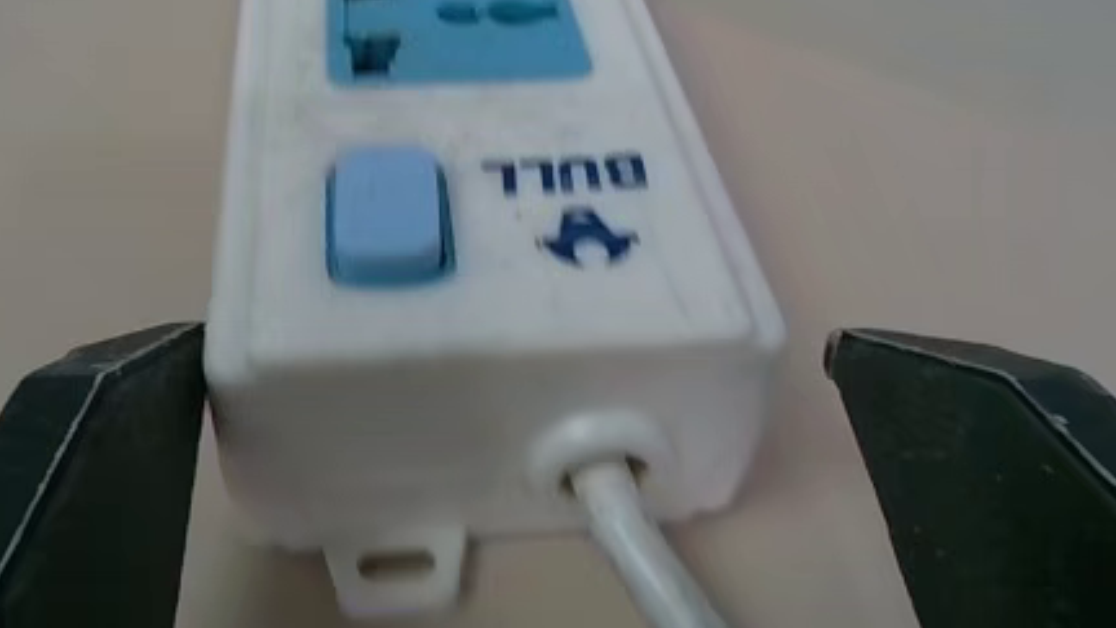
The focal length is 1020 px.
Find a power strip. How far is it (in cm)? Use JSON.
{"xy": [463, 102], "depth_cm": 12.4}
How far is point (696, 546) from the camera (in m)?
0.120
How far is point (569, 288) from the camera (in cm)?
10.4
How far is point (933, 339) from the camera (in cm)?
9.0
